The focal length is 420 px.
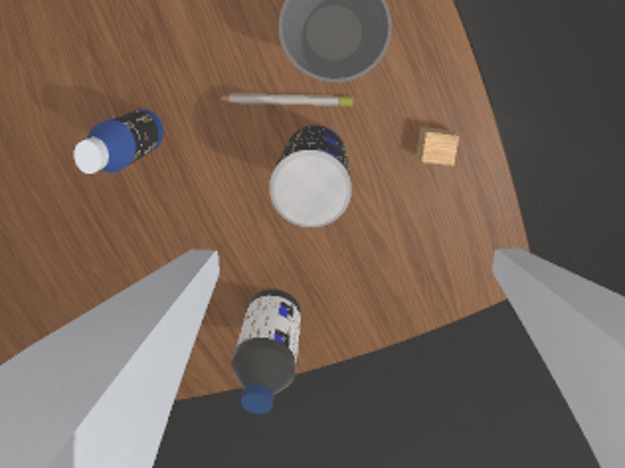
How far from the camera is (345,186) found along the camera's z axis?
12.84 inches

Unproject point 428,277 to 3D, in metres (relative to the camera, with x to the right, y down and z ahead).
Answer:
(0.140, 0.056, 0.498)

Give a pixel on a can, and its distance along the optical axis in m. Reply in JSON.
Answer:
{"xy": [311, 178], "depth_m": 0.324}

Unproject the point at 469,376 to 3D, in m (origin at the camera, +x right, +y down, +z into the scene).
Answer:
(0.281, 0.273, 0.708)

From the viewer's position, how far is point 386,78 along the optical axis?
0.402 m

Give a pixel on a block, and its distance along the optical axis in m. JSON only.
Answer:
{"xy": [438, 147], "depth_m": 0.402}

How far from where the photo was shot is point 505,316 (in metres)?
0.791

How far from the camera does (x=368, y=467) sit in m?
0.630

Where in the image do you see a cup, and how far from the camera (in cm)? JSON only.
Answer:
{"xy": [335, 26], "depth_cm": 37.9}

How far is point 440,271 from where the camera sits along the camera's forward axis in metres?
0.495

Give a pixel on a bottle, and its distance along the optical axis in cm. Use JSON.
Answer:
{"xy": [119, 143], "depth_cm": 34.7}

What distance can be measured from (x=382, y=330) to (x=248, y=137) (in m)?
0.298

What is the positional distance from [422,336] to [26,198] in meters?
0.777

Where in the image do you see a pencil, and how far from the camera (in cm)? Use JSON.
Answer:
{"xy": [289, 99], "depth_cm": 40.7}

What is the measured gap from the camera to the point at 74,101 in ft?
1.395

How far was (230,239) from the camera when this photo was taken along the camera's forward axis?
487mm

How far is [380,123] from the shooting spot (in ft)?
1.386
